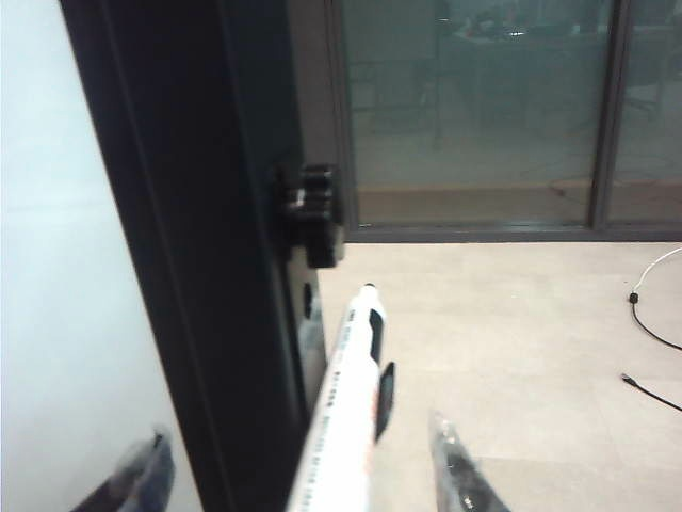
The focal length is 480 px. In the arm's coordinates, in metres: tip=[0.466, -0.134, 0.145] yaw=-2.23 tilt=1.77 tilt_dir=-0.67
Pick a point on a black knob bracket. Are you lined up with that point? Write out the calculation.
Black knob bracket: pixel (314, 213)
Spot straight below the gripper: (303, 456)
Gap right in the picture ≈ 0.005 m
Gap up in the picture ≈ 0.015 m
Picture right, in the arm's axes = (cos(yaw), sin(yaw)) = (cos(-2.23), sin(-2.23)) = (-0.612, -0.790)
Picture up, in the arm's axes = (-sin(yaw), cos(yaw)) = (0.790, -0.612)
Move = gap right · picture right + gap up · picture up = 0.005 · (-0.612, -0.790) + 0.015 · (0.790, -0.612) = (0.009, -0.013) m
New position = tip + move = (0.466, -0.134) + (0.009, -0.013) = (0.475, -0.147) m
Distance to move = √(0.009² + (-0.013)²) = 0.016 m
Lined up (within 0.02 m)? 0.016 < 0.02, so yes
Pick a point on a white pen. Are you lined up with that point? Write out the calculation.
White pen: pixel (347, 406)
Spot straight below the gripper: (303, 456)
Gap right in the picture ≈ 0.008 m
Gap up in the picture ≈ 0.014 m
Picture right, in the arm's axes = (cos(yaw), sin(yaw)) = (cos(-2.23), sin(-2.23)) = (-0.612, -0.790)
Picture up, in the arm's axes = (-sin(yaw), cos(yaw)) = (0.790, -0.612)
Move = gap right · picture right + gap up · picture up = 0.008 · (-0.612, -0.790) + 0.014 · (0.790, -0.612) = (0.006, -0.015) m
New position = tip + move = (0.466, -0.134) + (0.006, -0.015) = (0.472, -0.149) m
Distance to move = √(0.006² + (-0.015)²) = 0.016 m
Lined up (within 0.02 m)? 0.016 < 0.02, so yes
